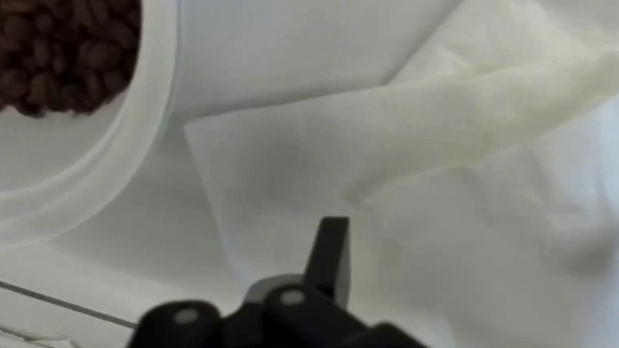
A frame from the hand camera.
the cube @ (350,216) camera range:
Not in the image
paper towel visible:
1
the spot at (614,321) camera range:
161 mm
